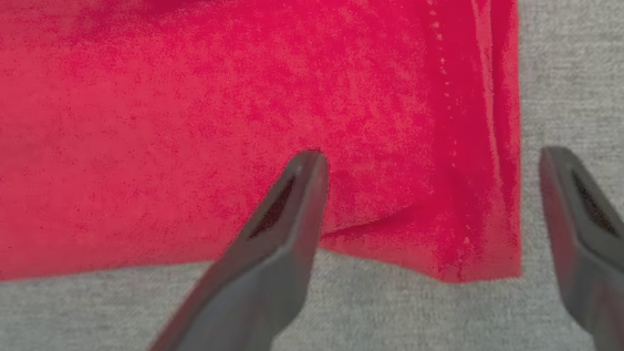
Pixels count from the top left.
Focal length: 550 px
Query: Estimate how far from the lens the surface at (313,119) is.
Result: 127 mm.
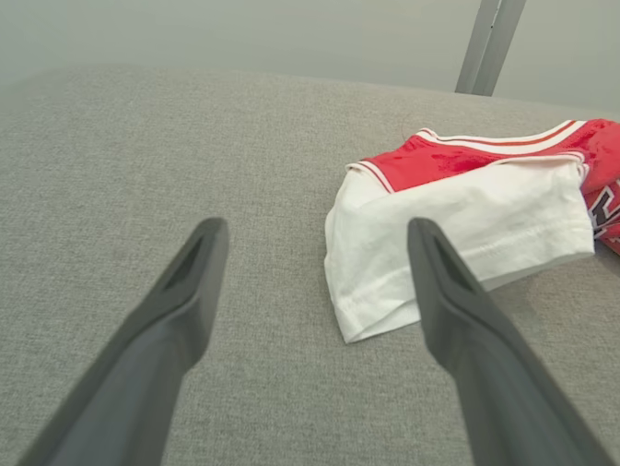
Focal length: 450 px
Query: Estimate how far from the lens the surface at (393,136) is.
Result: 383 mm.
